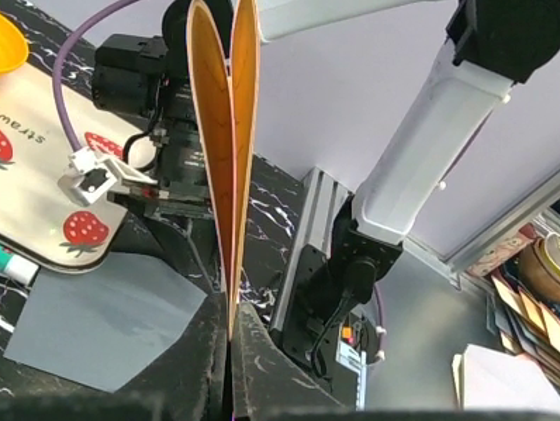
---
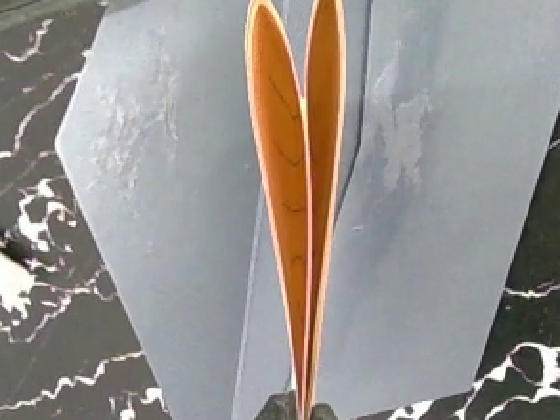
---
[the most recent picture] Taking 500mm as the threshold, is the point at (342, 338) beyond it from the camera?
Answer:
no
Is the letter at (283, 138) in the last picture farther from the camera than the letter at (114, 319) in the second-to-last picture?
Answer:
no
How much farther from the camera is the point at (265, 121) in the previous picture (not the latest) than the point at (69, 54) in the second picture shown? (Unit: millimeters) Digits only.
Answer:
508
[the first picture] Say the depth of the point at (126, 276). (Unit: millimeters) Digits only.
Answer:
539
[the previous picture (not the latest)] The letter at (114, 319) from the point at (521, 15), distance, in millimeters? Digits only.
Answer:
414
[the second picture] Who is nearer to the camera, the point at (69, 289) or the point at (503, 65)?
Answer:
point at (503, 65)
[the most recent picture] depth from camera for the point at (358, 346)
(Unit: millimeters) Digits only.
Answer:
319
